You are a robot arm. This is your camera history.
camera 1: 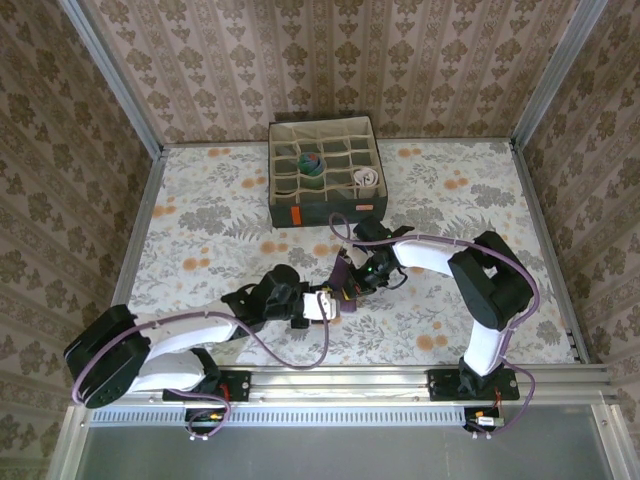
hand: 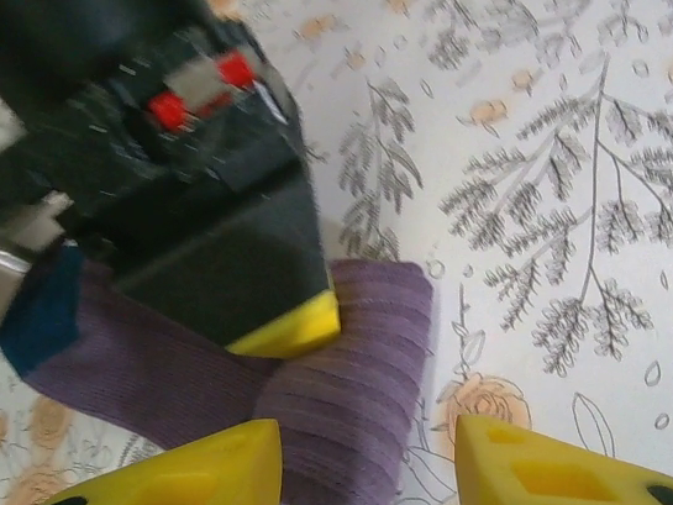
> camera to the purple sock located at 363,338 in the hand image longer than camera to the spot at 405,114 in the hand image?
no
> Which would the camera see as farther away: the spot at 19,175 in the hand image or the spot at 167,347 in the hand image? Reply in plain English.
The spot at 167,347 in the hand image is further away.
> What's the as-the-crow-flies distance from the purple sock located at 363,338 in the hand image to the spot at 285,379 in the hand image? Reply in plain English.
Close to 0.027 m.
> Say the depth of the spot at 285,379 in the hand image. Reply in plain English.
I'd estimate 0.149 m.
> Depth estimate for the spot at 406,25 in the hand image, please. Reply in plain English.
Depth: 0.231 m.
